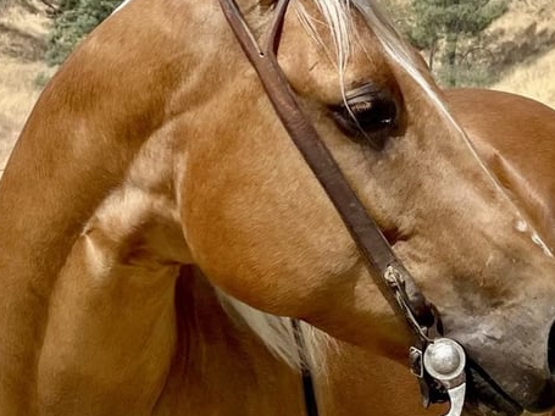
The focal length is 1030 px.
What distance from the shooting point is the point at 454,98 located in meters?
2.96

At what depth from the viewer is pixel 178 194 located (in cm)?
153

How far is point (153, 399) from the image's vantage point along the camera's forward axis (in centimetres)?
170

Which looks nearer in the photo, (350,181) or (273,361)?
(350,181)

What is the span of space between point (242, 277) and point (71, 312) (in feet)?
1.01

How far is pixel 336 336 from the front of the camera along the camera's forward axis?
157 cm

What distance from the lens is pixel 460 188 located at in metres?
1.43

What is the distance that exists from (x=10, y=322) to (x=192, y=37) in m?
0.56

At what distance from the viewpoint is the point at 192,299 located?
1.85 meters

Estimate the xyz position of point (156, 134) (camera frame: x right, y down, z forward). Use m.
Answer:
(-0.18, -0.11, 1.55)

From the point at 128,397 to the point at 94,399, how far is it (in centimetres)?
5

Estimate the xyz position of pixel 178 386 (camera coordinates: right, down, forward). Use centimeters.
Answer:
(-17, 30, 175)

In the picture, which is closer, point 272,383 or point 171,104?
point 171,104

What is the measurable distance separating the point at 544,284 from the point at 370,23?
0.45 metres

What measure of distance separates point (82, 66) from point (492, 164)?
1.36 metres

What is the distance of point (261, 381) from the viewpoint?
1823mm

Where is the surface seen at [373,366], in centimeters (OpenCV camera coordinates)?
(21, 34, 219)

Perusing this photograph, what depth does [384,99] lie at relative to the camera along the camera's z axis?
4.69 ft

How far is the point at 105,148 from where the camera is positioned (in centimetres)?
157

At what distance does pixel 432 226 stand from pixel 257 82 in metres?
0.32

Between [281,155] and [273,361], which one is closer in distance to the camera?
[281,155]
